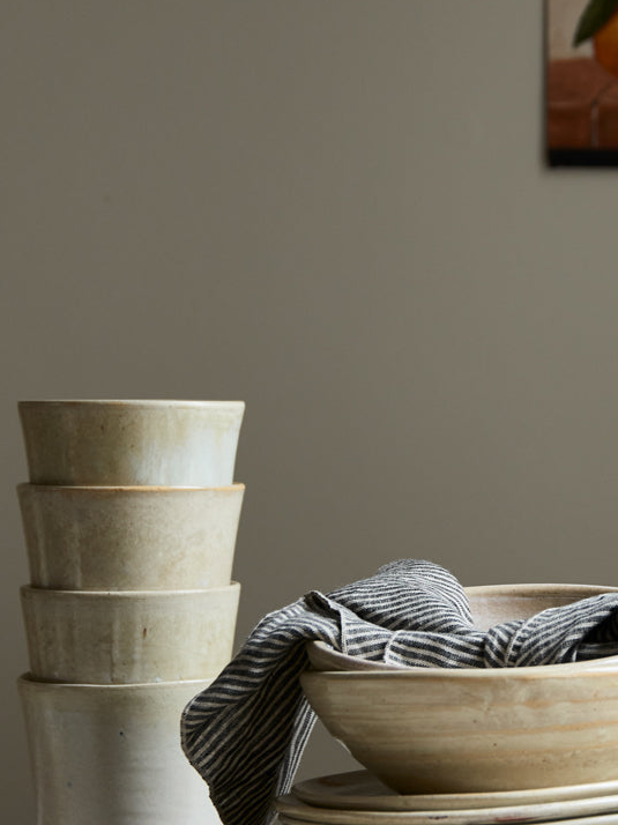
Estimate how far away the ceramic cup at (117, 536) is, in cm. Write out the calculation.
Opposite edges: (23, 536), (236, 538)
Real size ≈ 12.7 cm
Size in the image = √((236 - 23)² + (538 - 536)²) = 213 px
Focal length ≈ 1560 px
Depth = focal length × real size / size in the image = 1560 × 12.7 / 213 = 93.0 cm
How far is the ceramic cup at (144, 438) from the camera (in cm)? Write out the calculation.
Opposite edges: (23, 442), (237, 442)
Real size ≈ 12.9 cm
Size in the image = 237 - 23 = 214 px
Depth = focal length × real size / size in the image = 1560 × 12.9 / 214 = 94.0 cm
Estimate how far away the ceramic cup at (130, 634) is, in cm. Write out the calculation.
Opposite edges: (25, 637), (234, 633)
Real size ≈ 12.3 cm
Size in the image = √((234 - 25)² + (637 - 633)²) = 209 px
Depth = focal length × real size / size in the image = 1560 × 12.3 / 209 = 91.8 cm
